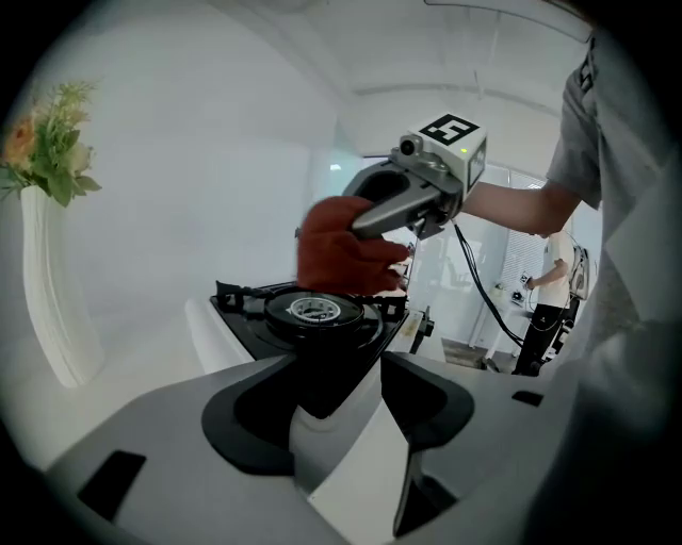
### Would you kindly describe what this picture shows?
In a bright white room, a person's arm works a grey gripper holding a reddish-brown soft object above a black stove, with flowers on the left and another person in the background.

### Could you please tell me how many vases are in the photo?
There is one vase.

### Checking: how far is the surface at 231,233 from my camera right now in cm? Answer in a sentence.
The z-distance from the camera to the surface at 231,233 is 81.3 centimetres.

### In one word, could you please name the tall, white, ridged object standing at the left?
Vase

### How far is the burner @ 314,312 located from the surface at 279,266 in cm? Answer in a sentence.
Measured point to point, the burner @ 314,312 and the surface at 279,266 are 106.9 centimetres apart.

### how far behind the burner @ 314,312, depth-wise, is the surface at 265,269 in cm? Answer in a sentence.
The additional distance from the camera to the surface at 265,269, beyond the burner @ 314,312, is 86.3 centimetres.

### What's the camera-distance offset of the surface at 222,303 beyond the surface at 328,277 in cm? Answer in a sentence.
Seen from the camera, the surface at 222,303 lies further off than the surface at 328,277 by about 3.5 centimetres.

